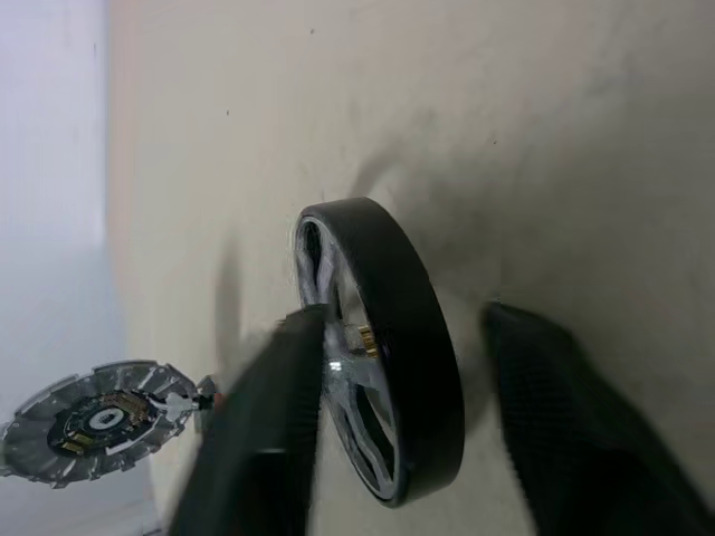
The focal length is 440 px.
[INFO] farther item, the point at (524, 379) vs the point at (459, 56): the point at (459, 56)
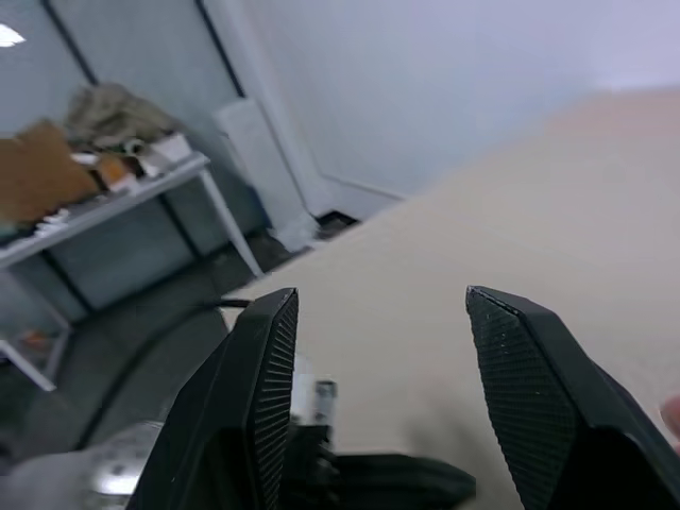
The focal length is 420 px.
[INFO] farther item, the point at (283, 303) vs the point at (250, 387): the point at (283, 303)
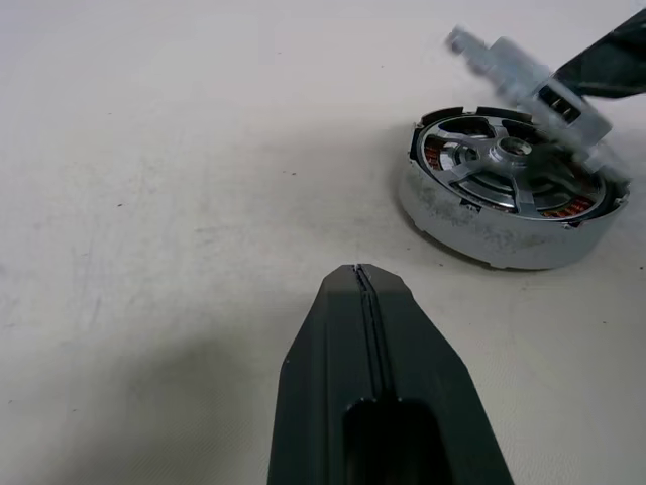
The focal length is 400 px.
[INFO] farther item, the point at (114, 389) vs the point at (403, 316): the point at (114, 389)
